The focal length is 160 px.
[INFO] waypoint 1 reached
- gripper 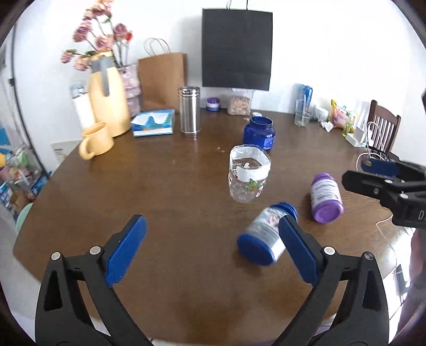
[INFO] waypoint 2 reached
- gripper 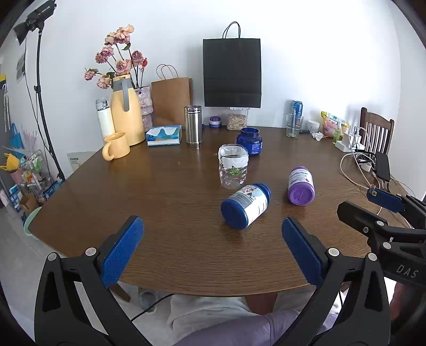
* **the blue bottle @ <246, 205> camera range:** 261 mm
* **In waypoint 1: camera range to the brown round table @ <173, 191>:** 321 mm
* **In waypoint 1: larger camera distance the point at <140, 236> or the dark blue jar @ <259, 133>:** the dark blue jar @ <259, 133>
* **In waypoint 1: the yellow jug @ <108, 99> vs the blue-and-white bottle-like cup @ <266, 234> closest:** the blue-and-white bottle-like cup
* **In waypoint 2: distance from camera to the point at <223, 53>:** 563 mm
